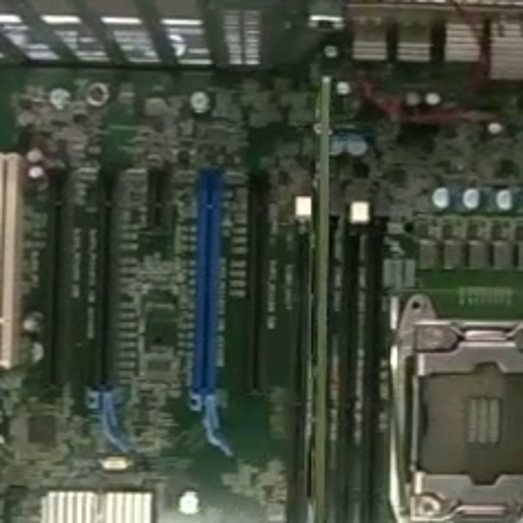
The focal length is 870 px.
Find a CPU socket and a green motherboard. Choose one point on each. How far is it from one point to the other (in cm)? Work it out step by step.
CPU socket: pixel (484, 438), depth: about 36.0 cm
Green motherboard: pixel (228, 239), depth: about 36.2 cm
Gap across the image: about 13.4 cm
Depth gap = 36.2 - 36.0 = 0.2 cm
Total distance = sqrt(gap across the image^2 + depth gap^2) = sqrt(13.4^2 + 0.2^2) = 13.4 cm
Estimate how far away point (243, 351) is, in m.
0.361
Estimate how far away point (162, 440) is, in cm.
35.9
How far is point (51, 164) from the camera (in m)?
0.360
